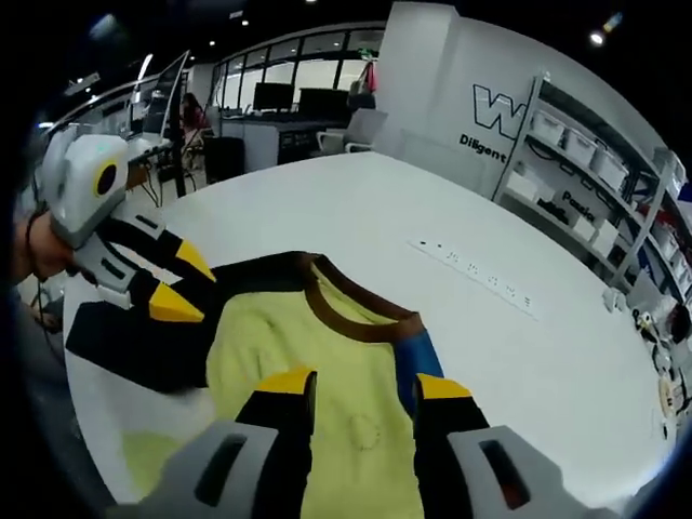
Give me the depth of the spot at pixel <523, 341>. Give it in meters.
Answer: 0.261
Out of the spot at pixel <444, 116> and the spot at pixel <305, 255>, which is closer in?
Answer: spot at pixel <305, 255>
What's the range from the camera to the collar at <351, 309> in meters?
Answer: 0.251
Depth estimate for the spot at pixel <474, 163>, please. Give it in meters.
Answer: 0.855
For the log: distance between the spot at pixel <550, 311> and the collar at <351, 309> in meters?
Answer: 0.392
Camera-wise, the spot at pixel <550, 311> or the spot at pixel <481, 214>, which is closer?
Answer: spot at pixel <550, 311>
